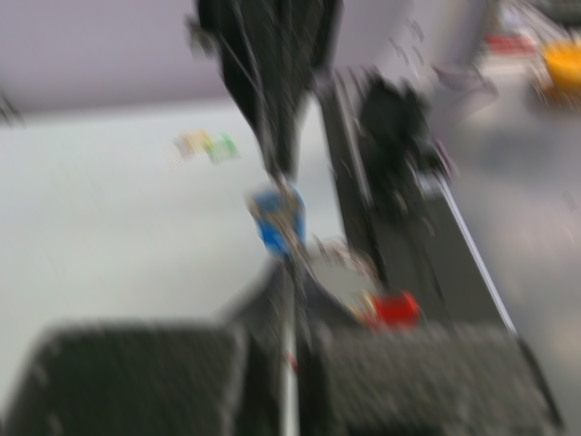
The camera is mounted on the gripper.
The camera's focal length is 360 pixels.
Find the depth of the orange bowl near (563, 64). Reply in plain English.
About 0.696 m.

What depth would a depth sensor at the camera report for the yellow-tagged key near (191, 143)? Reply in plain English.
Roughly 0.646 m.

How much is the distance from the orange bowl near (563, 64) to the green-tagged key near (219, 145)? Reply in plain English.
Best guess: 0.693 m.

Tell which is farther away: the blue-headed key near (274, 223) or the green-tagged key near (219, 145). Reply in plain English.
I think the green-tagged key.

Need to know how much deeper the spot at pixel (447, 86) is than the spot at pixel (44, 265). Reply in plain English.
Approximately 0.244 m.

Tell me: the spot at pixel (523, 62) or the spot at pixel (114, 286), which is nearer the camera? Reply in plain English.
It's the spot at pixel (114, 286).

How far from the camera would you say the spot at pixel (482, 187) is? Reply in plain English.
The camera is 0.540 m from the spot at pixel (482, 187).

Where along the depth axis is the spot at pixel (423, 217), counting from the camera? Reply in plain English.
Somewhere near 0.504 m.

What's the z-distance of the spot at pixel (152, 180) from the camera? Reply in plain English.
0.589 m from the camera.

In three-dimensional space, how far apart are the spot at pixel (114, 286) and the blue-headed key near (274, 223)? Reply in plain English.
It's about 0.381 m.

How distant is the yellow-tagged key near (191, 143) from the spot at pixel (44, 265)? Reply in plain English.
Roughly 0.302 m in a straight line.

